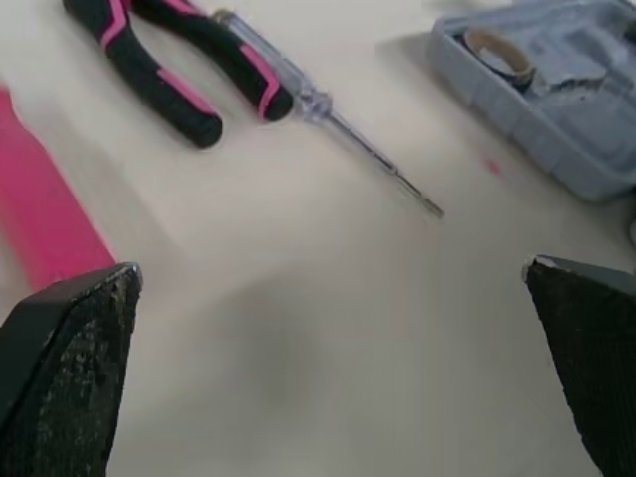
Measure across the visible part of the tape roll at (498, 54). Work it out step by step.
Real size ~ 3.9 cm
Endpoints: (467, 31), (532, 80)
Size in pixels = sqrt((532 - 467)**2 + (80 - 31)**2) = 81 px
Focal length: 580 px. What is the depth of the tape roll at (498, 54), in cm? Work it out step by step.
Distance from the camera = focal length * real size / size in pixels = 580 * 3.9 / 81 = 27.9 cm
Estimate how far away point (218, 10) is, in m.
0.25
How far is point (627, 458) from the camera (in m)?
0.07
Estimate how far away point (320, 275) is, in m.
0.18
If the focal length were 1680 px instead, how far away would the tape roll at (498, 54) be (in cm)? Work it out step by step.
Distance from the camera = focal length * real size / size in pixels = 1680 * 3.9 / 81 = 80.9 cm
